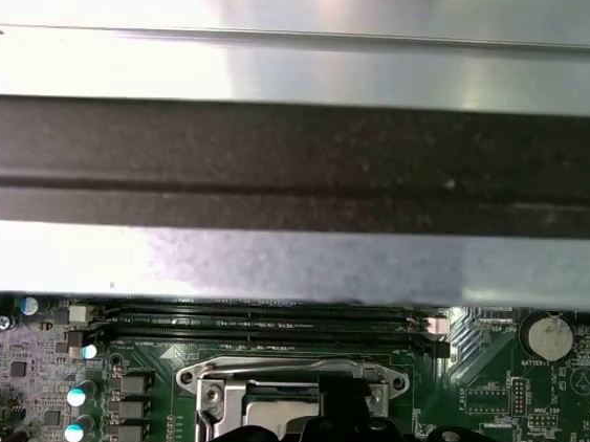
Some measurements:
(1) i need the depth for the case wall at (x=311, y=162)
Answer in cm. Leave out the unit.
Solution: 3.8
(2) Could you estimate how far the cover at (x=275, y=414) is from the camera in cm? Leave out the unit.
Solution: 17.6
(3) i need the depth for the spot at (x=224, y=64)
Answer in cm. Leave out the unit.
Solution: 22.5
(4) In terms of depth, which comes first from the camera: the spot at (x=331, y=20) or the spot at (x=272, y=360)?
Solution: spot at (x=272, y=360)
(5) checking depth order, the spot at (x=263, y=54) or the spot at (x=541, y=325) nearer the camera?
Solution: spot at (x=541, y=325)
